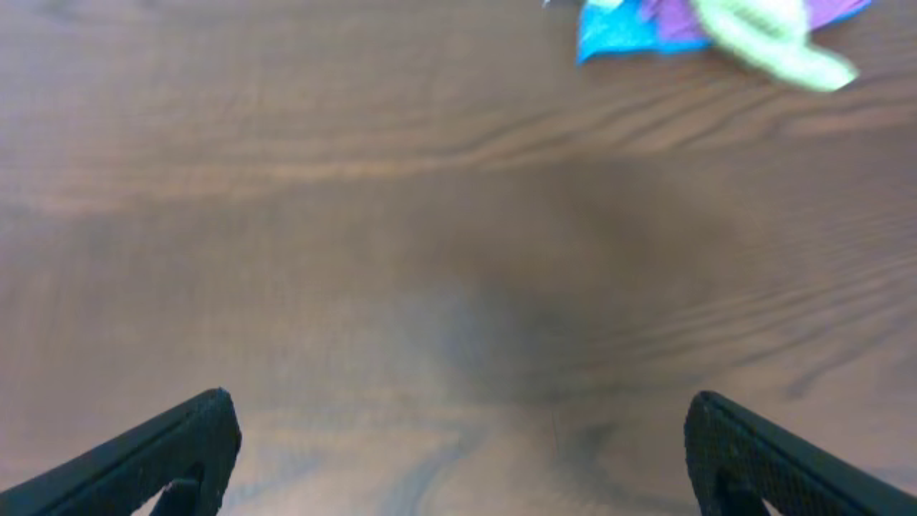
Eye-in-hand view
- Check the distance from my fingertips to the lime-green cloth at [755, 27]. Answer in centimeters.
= 39.7
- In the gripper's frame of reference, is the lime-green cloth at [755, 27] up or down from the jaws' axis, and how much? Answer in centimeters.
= up: 8.3
